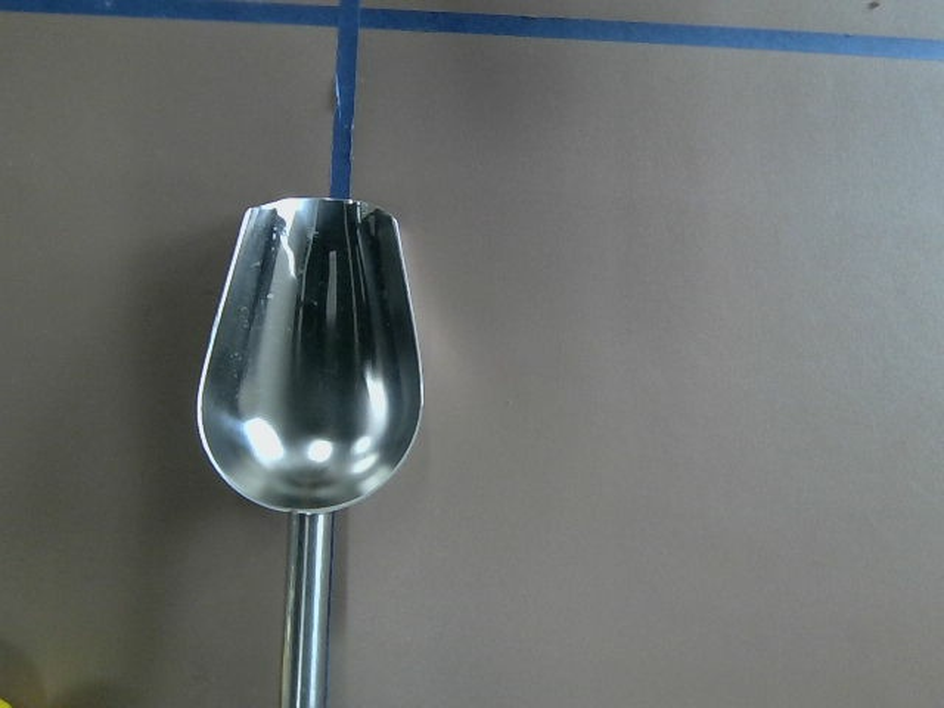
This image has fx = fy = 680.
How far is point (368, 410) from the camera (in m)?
0.315
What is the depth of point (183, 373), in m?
0.343
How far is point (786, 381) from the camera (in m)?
0.348
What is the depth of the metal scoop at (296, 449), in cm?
29.9
